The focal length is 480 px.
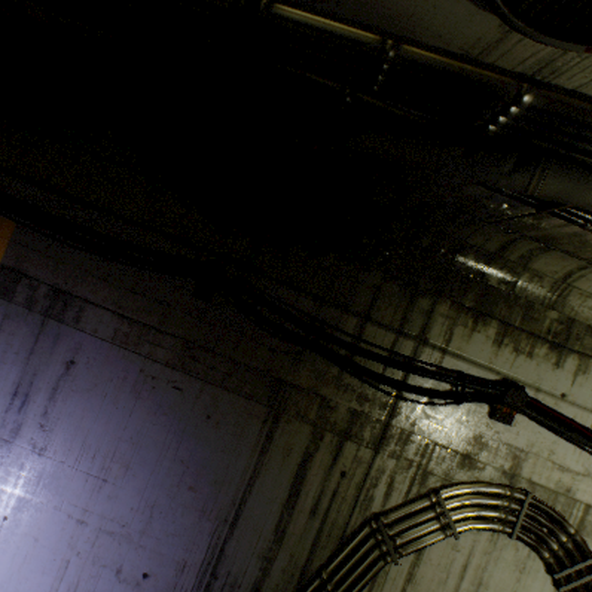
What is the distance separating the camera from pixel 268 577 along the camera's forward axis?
457cm

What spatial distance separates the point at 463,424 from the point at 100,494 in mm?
3447

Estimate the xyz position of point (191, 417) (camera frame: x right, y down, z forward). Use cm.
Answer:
(-100, 113, 441)

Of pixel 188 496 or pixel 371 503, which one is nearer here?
pixel 188 496

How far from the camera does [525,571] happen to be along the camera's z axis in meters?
4.97

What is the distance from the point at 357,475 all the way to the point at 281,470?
0.71 metres

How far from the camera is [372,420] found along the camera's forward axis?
4687 millimetres

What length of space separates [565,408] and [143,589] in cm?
429

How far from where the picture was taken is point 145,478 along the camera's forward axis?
14.3 ft

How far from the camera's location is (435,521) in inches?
187

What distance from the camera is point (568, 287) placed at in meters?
4.86

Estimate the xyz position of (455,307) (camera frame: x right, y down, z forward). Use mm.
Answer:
(1454, 95, 4786)

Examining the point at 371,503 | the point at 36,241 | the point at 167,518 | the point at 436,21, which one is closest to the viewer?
the point at 436,21

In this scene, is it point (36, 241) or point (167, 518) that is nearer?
point (36, 241)

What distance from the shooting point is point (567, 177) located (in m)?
2.61

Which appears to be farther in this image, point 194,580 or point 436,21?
point 194,580

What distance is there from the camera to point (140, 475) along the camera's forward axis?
434 cm

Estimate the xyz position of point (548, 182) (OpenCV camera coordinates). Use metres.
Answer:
(1.26, -0.59, 2.65)

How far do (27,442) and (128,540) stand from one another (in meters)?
1.30

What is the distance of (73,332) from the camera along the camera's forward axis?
4.19 meters

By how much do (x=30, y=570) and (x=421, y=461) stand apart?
376 centimetres

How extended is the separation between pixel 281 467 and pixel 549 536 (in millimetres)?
2531

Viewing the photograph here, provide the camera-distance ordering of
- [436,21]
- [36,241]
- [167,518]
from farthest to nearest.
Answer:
[167,518], [36,241], [436,21]
